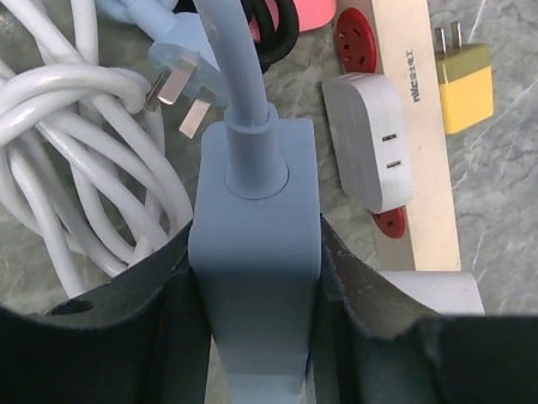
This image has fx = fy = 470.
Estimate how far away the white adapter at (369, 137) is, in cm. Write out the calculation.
Actual size ≈ 6.5 cm
Edge pixels: (356, 73), (385, 212)
Size in the image = √((385 − 356)² + (212 − 73)²) = 142 px
Distance from the camera = focal length × actual size ÷ size in the image = 470 × 6.5 ÷ 142 = 21.5 cm
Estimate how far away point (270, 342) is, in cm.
12.7
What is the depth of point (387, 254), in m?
0.279
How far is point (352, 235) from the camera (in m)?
0.285
